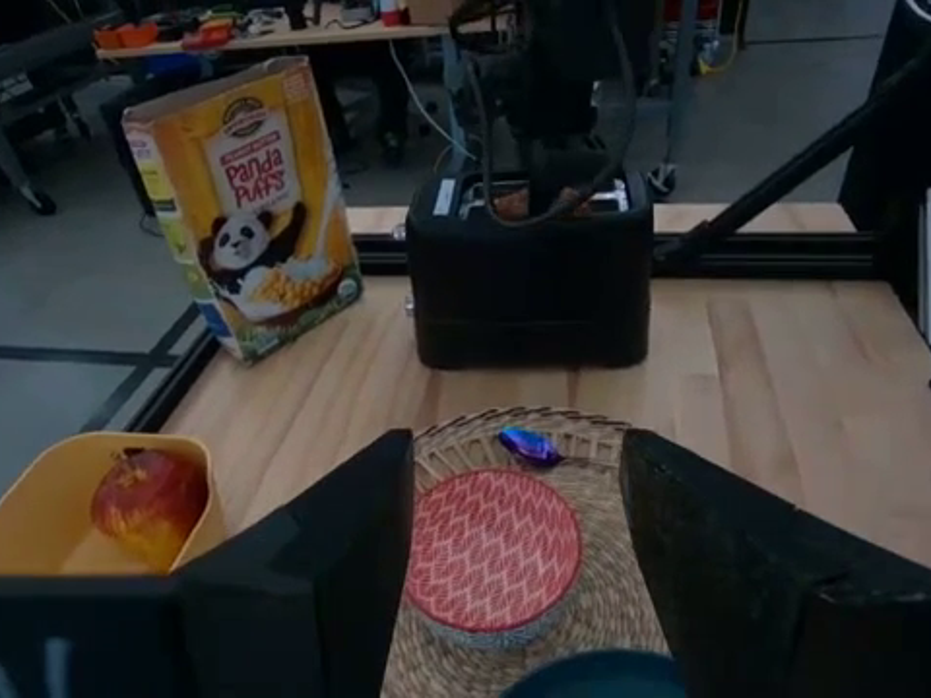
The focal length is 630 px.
Mirror this picture across its horizontal midline: is the placemat @ (608, 621) now right or left of centre? Answer: right
If the image were rotated by four quarter turns, would the placemat @ (608, 621) sit on the left or right? Answer: right
